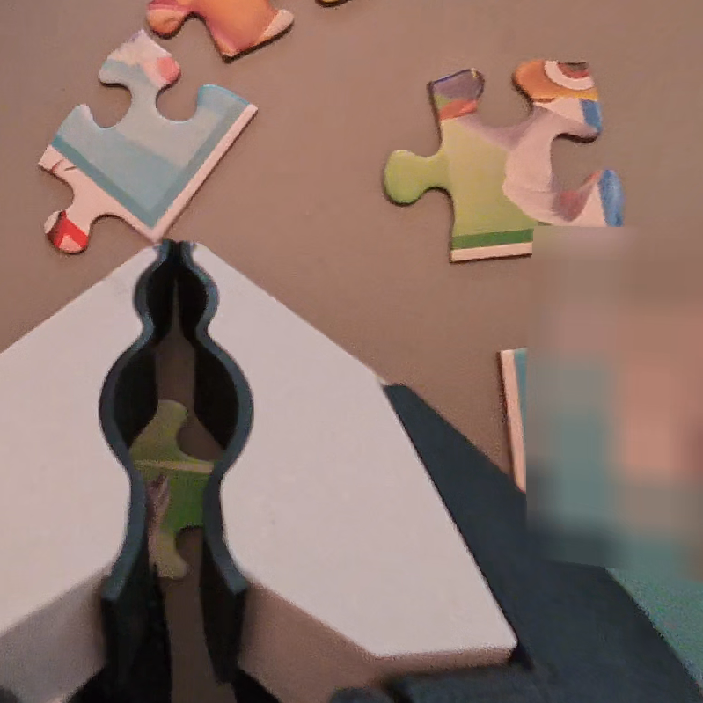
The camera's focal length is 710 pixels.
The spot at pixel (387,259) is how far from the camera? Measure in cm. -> Looks like 15.5 cm.
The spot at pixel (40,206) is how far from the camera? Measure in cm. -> Looks like 14.7 cm.
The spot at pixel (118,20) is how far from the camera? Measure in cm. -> Looks like 15.1 cm.
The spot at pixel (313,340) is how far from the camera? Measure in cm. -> Looks like 10.5 cm.
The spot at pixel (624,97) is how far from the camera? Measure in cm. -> Looks like 16.3 cm.
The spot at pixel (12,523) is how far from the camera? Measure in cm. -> Looks like 7.0 cm.
